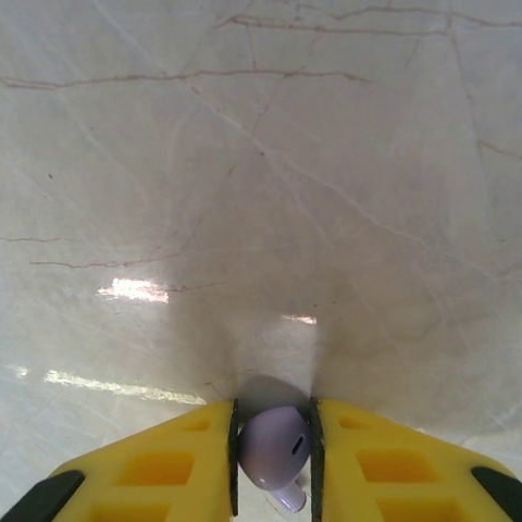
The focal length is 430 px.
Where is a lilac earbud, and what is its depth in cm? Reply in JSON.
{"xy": [273, 446], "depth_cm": 8.4}
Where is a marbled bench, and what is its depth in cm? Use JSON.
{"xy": [251, 163], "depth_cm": 6.7}
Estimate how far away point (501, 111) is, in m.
0.061
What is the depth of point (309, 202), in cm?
7.0
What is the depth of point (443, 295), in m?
0.075
